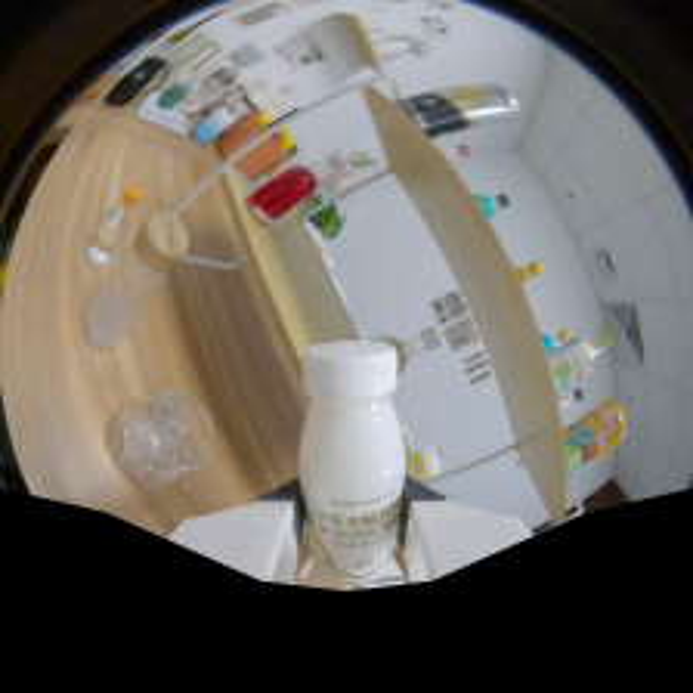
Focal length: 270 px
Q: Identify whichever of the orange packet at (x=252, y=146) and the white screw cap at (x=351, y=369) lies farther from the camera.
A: orange packet
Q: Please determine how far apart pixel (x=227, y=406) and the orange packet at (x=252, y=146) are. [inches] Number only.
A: 11.9
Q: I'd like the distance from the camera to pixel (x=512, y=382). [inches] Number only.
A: 10.2
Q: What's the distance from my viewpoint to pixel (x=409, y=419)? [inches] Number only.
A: 81.4
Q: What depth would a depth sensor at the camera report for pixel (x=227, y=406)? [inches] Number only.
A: 12.4
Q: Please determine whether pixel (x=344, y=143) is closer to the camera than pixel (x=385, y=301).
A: yes
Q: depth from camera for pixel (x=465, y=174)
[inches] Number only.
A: 67.0
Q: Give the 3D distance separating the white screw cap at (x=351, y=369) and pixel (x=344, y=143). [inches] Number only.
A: 59.8
